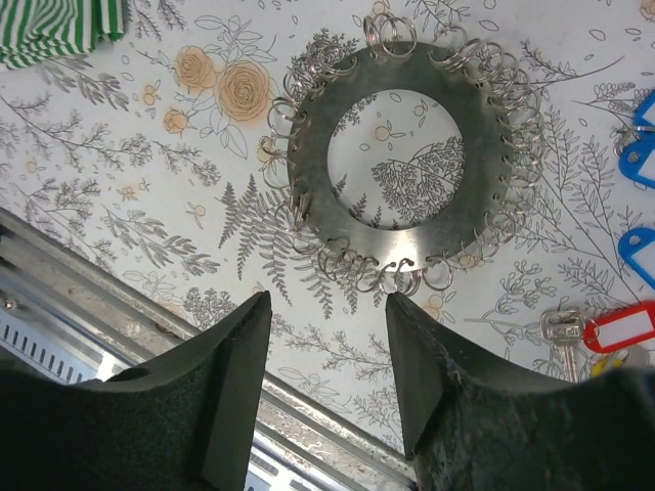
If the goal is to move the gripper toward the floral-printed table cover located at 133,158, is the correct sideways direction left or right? left
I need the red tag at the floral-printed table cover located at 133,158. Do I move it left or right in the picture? left
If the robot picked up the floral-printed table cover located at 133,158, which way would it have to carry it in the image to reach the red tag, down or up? down
